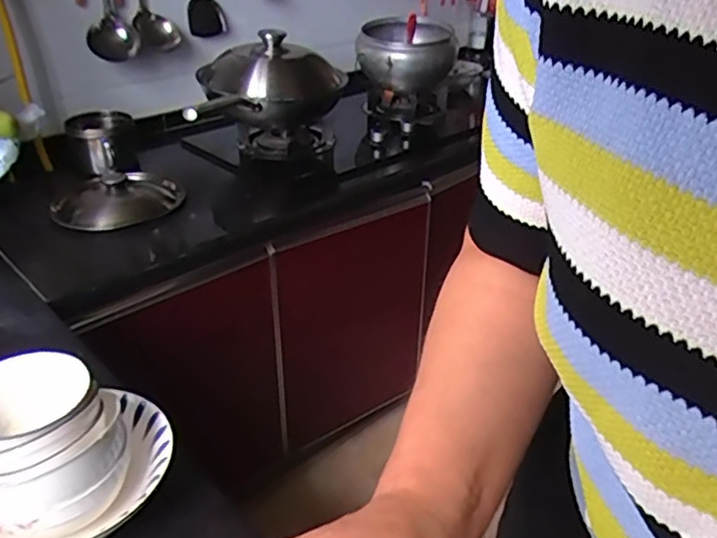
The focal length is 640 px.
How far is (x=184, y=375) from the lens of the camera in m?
1.240

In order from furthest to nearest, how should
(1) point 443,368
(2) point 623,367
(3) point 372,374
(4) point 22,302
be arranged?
1. (3) point 372,374
2. (4) point 22,302
3. (1) point 443,368
4. (2) point 623,367

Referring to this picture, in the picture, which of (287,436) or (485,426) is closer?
(485,426)

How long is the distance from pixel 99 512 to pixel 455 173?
117.3 centimetres

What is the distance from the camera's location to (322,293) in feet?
4.638

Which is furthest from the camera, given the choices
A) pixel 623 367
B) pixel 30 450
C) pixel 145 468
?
pixel 145 468

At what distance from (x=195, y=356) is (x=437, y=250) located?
2.088 feet

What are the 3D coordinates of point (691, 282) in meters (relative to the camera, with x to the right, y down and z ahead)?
(0.099, 0.004, 0.189)

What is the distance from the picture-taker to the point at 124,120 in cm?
141.4

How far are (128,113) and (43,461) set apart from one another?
3.735 feet

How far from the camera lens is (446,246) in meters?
1.569

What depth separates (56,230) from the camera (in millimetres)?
1061

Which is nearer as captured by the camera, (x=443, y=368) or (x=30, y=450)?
(x=443, y=368)

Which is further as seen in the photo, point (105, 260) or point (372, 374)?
point (372, 374)

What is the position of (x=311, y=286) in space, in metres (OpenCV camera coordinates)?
(-0.103, 0.039, 1.380)

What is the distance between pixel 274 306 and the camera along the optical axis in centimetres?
133.2

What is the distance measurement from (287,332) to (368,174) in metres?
0.399

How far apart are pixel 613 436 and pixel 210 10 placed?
1.714m

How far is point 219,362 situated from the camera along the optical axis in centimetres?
129.7

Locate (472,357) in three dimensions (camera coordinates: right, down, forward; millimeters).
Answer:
(60, 46, 335)

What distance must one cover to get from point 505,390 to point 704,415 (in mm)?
132

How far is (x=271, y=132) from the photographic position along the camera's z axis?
1509mm

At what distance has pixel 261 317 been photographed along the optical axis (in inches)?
52.02
